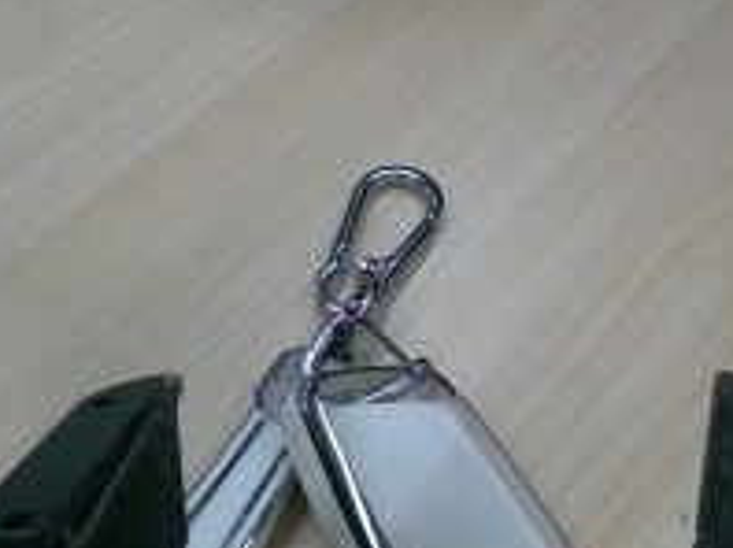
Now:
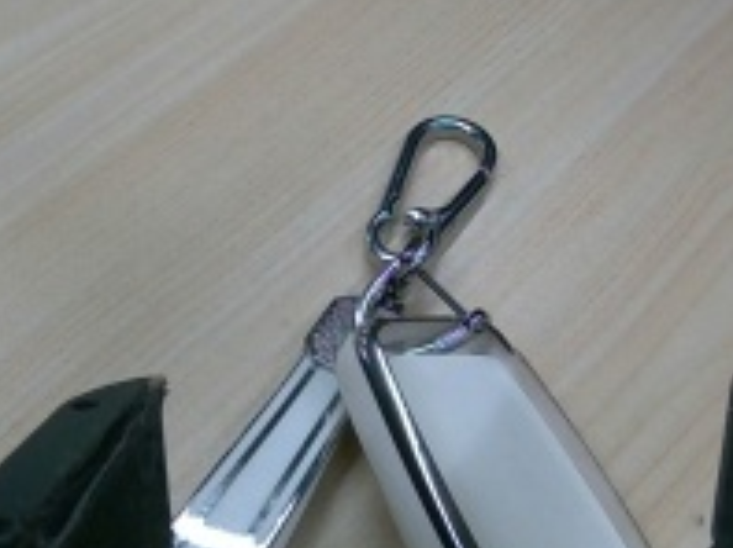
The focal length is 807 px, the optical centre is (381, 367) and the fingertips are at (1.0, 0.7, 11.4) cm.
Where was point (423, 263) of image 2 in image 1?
[368, 313]
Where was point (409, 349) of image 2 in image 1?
[358, 398]
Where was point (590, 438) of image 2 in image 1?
[537, 479]
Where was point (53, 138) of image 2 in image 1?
[15, 202]
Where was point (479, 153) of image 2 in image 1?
[427, 201]
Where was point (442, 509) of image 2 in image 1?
out of view
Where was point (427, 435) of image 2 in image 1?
[367, 486]
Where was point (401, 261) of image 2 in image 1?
[346, 312]
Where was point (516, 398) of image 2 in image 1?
[461, 443]
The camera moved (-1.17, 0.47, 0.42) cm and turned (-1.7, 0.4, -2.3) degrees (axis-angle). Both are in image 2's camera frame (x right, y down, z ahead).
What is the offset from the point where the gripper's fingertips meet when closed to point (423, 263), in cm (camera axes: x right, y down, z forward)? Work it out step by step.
Same point in image 1: (368, 313)
Lens distortion: small
Without the rotation = (368, 313) rotated by (1.7, -0.4, 2.3) degrees = (365, 288)
Disparity in x = 365 − 423 = -58 px
Pixels from centre = 365 − 381 = -16 px
Depth = (focal length × move right − pixels from centre × move ahead) ÷ disparity = (807 × (-1.17) − (-16) × 0.42) ÷ (-58) = (-944.19 − (-6.72)) ÷ (-58) = -937.47 ÷ (-58) = 16.2 cm
Right of the camera = (x − centre x) × depth ÷ focal length = (423 − 381) × 16.2 ÷ 807 = 0.8 cm
Down from the camera = (y − centre y) × depth ÷ focal length = (263 − 367) × 16.2 ÷ 807 = -2.1 cm
Offset = (right, down, depth) − fingertips = (0.8, -2.1, 16.2) − (1.0, 0.7, 11.4) = (-0.2, -2.8, 4.8) cm
Would closing now pinch that exact spot? no
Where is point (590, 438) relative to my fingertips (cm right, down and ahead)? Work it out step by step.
Same point in image 1: (537, 479)
Lens distortion: small
Without the rotation = (537, 479) rotated by (1.7, -0.4, 2.3) degrees = (526, 461)
Disparity in x = 526 − 590 = -64 px
Pixels from centre = 526 − 381 = 145 px
Depth = (focal length × move right − pixels from centre × move ahead) ÷ disparity = (807 × (-1.17) − 145 × 0.42) ÷ (-64) = (-944.19 − 60.9) ÷ (-64) = -1005.09 ÷ (-64) = 15.7 cm
Right of the camera = (x − centre x) × depth ÷ focal length = (590 − 381) × 15.7 ÷ 807 = 4.1 cm
Down from the camera = (y − centre y) × depth ÷ focal length = (438 − 367) × 15.7 ÷ 807 = 1.4 cm
Offset = (right, down, depth) − fingertips = (4.1, 1.4, 15.7) − (1.0, 0.7, 11.4) = (3.1, 0.7, 4.3) cm
Would closing now pinch that exact spot? no
